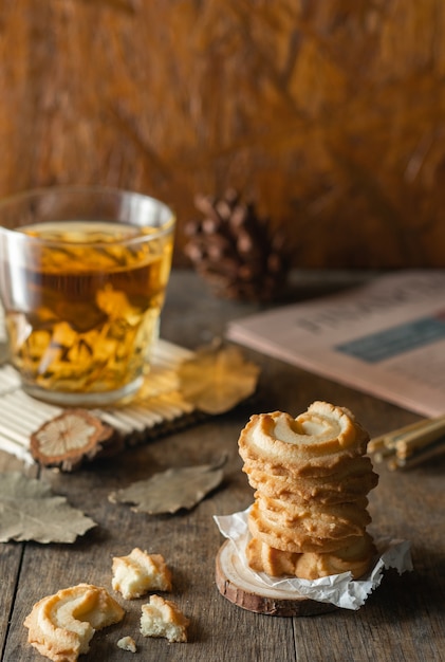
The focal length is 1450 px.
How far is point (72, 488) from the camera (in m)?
0.65
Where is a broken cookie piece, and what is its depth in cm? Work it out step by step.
Pixel: (140, 574)
Opposite edges: (113, 574), (170, 573)
Size in the image = √((170 - 113)² + (574 - 573)²) = 57 px
True size ≈ 2.2 cm
Distance = focal length · true size / size in the image = 1450 · 2.2 / 57 = 56.0 cm
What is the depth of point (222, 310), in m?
0.88
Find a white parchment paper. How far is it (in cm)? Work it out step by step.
Pixel: (323, 585)
Opposite edges: (222, 534), (408, 570)
Size in the image = √((408 - 222)² + (570 - 534)²) = 189 px
True size ≈ 7.2 cm
Distance = focal length · true size / size in the image = 1450 · 7.2 / 189 = 55.2 cm
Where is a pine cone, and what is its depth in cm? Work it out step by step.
Pixel: (237, 250)
Opposite edges: (195, 200), (277, 297)
Size in the image = √((277 - 195)² + (297 - 200)²) = 127 px
True size ≈ 7.9 cm
Distance = focal length · true size / size in the image = 1450 · 7.9 / 127 = 90.2 cm
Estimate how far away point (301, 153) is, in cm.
95.7
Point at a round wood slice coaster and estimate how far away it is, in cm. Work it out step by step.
Pixel: (259, 592)
Opposite edges: (216, 568), (333, 610)
Size in the image = √((333 - 216)² + (610 - 568)²) = 124 px
True size ≈ 4.8 cm
Distance = focal length · true size / size in the image = 1450 · 4.8 / 124 = 56.1 cm
